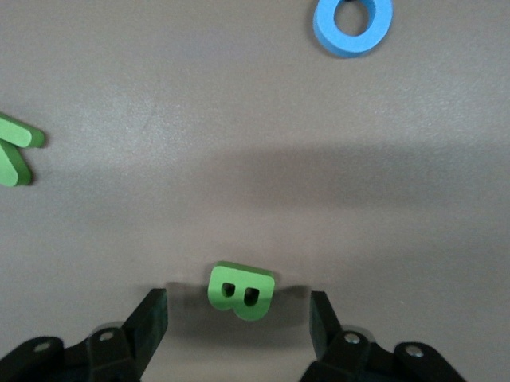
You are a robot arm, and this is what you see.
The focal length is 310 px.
<question>Horizontal alignment with the angled green letter at <15, 153> requires moving which way, left or right?</question>
<answer>left</answer>
<question>Relative to the claw's center line in the wrist camera, how far up or down is the angled green letter at <15, 153>, in cm? A rough figure will do.</question>
<answer>8 up</answer>
<question>What's the depth of the angled green letter at <15, 153> in this frame, in cm? A rough figure will do.</question>
<answer>15</answer>
